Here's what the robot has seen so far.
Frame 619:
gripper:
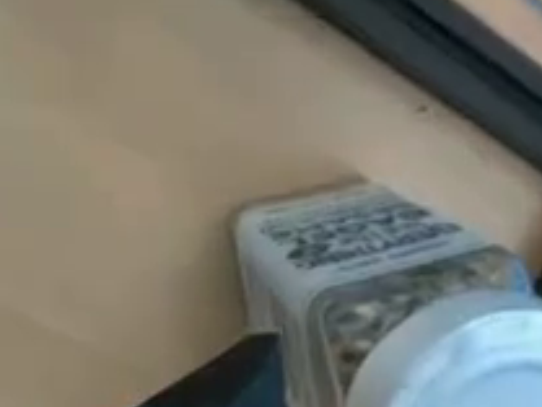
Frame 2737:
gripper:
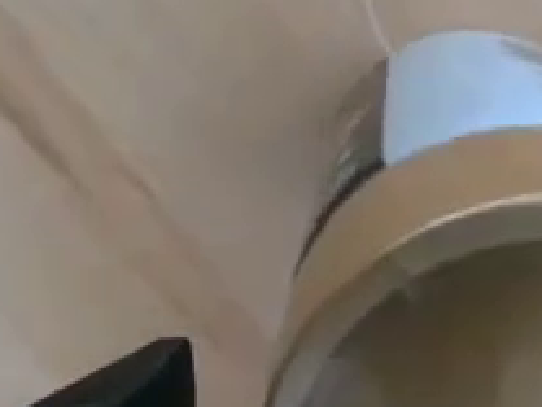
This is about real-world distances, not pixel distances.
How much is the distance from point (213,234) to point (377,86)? about 0.063 metres
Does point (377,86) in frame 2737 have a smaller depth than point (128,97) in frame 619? yes
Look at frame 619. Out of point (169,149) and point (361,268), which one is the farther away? point (169,149)
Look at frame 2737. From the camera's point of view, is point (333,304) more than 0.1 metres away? no
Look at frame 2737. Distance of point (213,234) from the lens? about 0.204 metres
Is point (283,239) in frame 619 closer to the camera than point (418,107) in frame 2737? no
